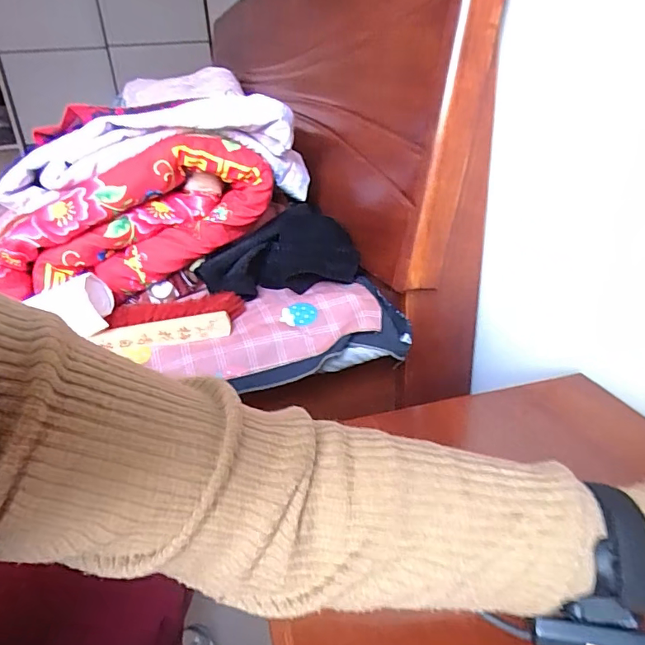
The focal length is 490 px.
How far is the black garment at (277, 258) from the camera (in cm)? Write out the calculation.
Edge pixels: (195, 274), (352, 241)
True span ≈ 25.2 cm
Span in pixels = √((352 - 195)² + (274 - 241)²) = 160 px
Distance from the camera = focal length · true span / span in pixels = 490 · 25.2 / 160 = 77.2 cm
